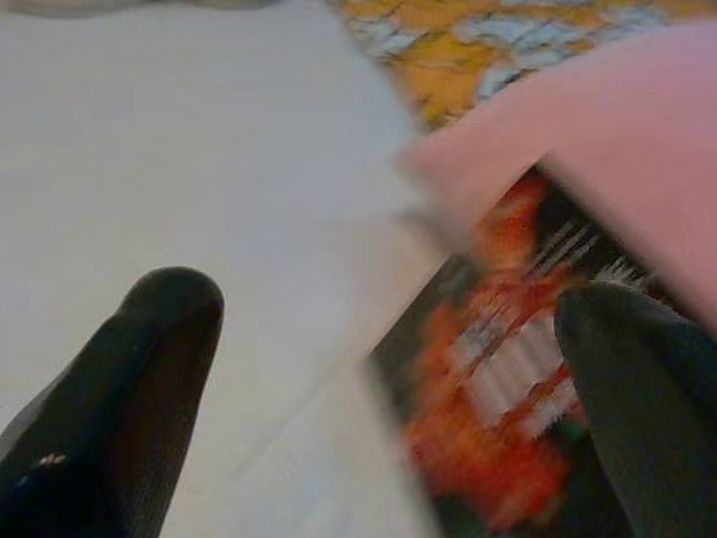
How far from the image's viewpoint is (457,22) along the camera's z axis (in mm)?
845

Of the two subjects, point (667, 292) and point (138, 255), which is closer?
point (667, 292)

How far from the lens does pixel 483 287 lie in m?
0.256

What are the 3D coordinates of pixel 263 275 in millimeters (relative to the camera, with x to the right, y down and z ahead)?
(-64, 4, 359)

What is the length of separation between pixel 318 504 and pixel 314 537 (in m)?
0.014

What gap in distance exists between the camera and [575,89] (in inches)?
11.34

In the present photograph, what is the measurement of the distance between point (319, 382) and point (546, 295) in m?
0.130

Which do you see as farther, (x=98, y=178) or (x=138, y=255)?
(x=98, y=178)

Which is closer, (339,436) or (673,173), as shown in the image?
(673,173)

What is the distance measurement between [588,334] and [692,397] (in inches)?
1.06

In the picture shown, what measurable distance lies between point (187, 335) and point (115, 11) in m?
0.981

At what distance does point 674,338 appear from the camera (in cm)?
7.6

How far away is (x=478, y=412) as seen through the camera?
9.47 inches

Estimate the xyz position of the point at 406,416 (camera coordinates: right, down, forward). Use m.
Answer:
(0.024, 0.076, 0.274)

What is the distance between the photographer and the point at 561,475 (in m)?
0.202

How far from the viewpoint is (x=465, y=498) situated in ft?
0.768

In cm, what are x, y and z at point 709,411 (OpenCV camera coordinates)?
(4.2, 1.7, 6.5)

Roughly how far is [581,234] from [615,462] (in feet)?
0.499

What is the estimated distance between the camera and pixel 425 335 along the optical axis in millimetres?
282

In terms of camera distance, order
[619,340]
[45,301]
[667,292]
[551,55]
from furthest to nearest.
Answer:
[551,55] > [45,301] > [667,292] > [619,340]

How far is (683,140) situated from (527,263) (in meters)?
0.083

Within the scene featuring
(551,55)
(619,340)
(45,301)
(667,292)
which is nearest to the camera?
(619,340)

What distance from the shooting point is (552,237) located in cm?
23.2
